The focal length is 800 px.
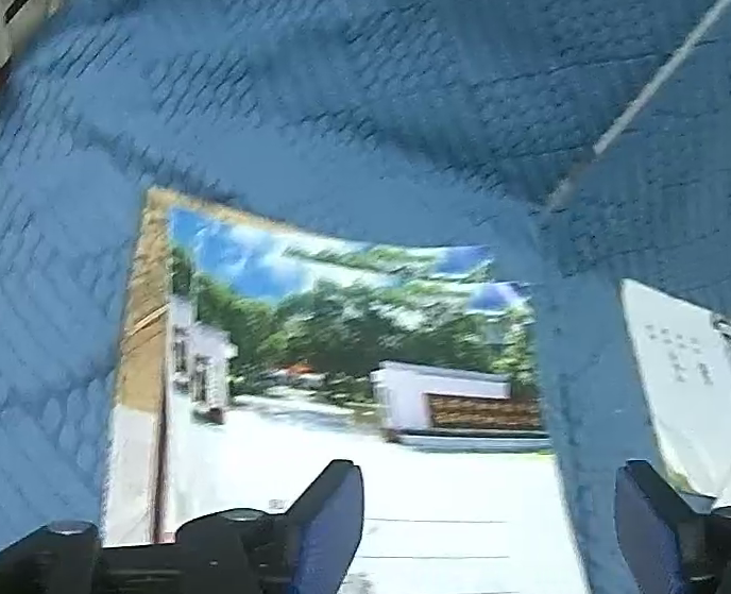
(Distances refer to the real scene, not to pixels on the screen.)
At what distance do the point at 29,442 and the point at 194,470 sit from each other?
0.265 feet

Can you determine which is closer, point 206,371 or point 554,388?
point 206,371

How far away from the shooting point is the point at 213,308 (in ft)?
1.137

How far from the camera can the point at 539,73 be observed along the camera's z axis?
51.5 cm

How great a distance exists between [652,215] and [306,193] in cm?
24.5

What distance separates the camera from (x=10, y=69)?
1.389 ft

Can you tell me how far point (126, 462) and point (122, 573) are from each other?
0.820ft

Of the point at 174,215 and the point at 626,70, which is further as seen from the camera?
the point at 626,70

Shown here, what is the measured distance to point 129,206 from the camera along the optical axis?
1.360 feet

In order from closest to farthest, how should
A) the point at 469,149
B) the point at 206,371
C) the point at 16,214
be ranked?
the point at 206,371, the point at 16,214, the point at 469,149

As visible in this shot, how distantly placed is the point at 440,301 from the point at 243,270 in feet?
0.345

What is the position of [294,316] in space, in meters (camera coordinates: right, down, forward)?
(-0.033, 0.009, 0.367)

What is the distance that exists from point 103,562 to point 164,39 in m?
0.450

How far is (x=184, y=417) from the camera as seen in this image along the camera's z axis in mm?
312

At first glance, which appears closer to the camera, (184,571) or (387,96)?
(184,571)

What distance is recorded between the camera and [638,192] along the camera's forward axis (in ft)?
1.696

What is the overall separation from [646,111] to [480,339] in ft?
0.700

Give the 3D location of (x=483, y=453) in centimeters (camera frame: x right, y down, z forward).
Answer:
(5.5, 7.4, 37.0)

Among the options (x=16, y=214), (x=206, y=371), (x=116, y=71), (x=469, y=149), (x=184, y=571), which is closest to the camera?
(x=184, y=571)

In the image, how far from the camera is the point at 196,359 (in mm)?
329

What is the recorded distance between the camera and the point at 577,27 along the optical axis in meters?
0.486

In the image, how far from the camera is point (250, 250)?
1.233 feet

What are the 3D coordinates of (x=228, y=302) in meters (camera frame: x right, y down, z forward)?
(-0.061, 0.002, 0.354)
